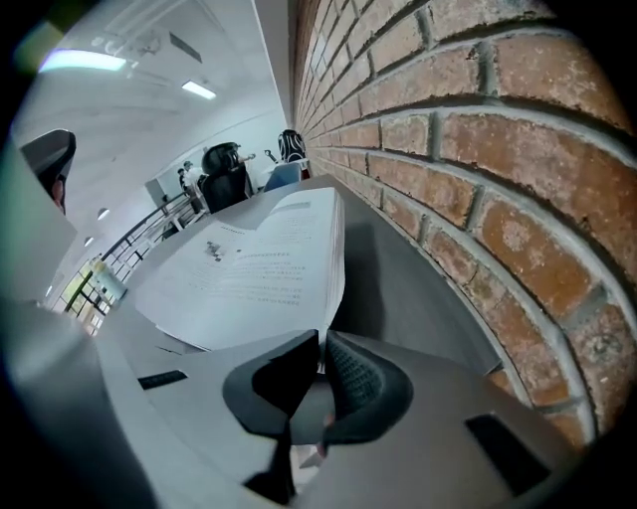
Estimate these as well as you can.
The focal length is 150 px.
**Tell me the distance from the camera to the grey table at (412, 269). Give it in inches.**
7 in

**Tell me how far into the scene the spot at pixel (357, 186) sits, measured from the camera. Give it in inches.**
15 in

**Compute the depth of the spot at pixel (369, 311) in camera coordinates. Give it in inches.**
6 in

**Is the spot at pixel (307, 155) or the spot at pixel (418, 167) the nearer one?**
the spot at pixel (418, 167)

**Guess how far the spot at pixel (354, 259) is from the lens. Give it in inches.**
8 in

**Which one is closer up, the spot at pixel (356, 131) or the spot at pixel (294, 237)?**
the spot at pixel (294, 237)

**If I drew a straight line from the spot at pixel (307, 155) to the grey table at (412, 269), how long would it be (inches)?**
74 in

